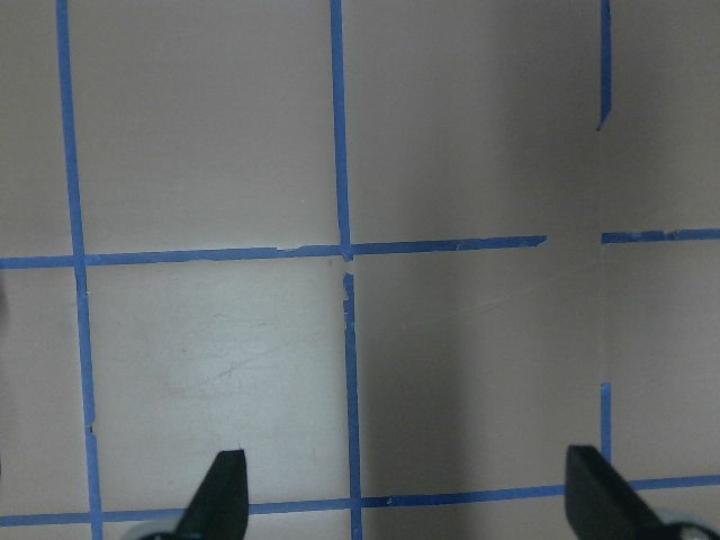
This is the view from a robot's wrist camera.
Q: The point at (623, 372): more than 300 millimeters from the lens or not?
1. Yes 2. No
A: 1
Q: The point at (676, 521): more than 200 millimeters from the lens or not?
1. No 2. Yes
A: 2
Q: The point at (644, 87): more than 200 millimeters from the lens or not?
1. Yes 2. No
A: 1
Q: The point at (80, 104): more than 200 millimeters from the lens or not?
1. No 2. Yes
A: 2
Q: The point at (549, 519): more than 300 millimeters from the lens or not?
1. No 2. Yes
A: 2
Q: The point at (71, 190): more than 200 millimeters from the lens or not?
1. No 2. Yes
A: 2
Q: Range to the point at (199, 115)?
1. 460 millimeters 2. 775 millimeters
A: 1
